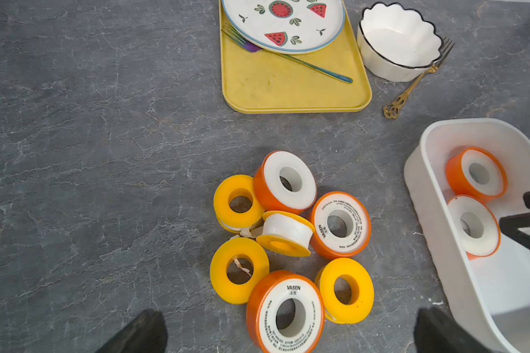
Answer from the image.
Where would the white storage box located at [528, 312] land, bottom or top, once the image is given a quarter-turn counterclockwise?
top
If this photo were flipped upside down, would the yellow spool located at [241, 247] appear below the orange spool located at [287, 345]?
yes
